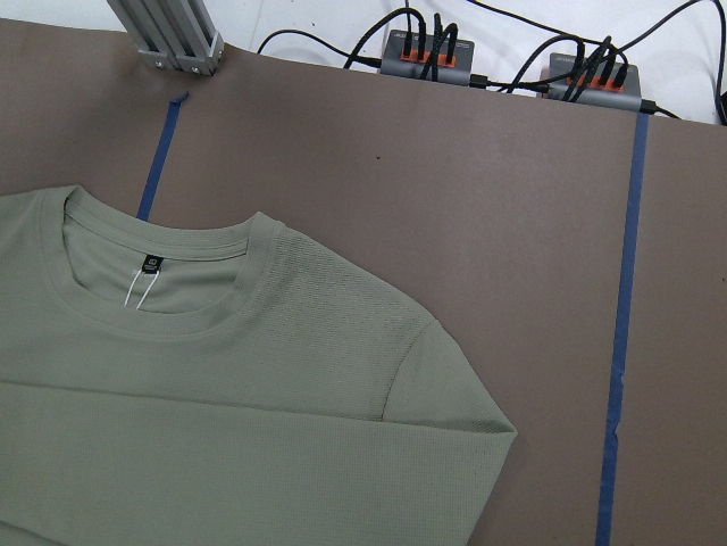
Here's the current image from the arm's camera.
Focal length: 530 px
> distance from camera to the spot at pixel [535, 22]?
about 0.594 m
> distance from camera to the spot at pixel [516, 322]?
about 0.414 m
> distance from camera to the spot at pixel [227, 309]?
about 0.421 m
